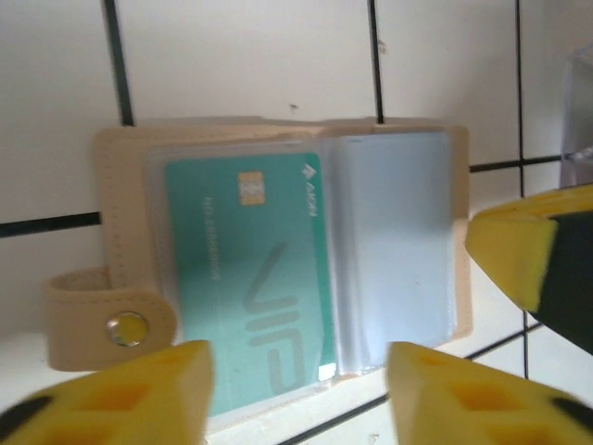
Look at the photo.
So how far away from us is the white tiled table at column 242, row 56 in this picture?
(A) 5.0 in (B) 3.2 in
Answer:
A
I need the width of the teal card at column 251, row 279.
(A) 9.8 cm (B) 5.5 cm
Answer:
B
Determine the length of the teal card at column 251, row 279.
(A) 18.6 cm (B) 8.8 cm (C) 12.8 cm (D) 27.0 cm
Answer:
B
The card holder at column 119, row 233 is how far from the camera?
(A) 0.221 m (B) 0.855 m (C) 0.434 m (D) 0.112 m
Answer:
D
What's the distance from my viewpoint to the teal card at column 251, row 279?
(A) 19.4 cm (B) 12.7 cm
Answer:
B
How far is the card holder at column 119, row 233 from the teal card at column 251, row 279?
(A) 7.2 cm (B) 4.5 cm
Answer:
B
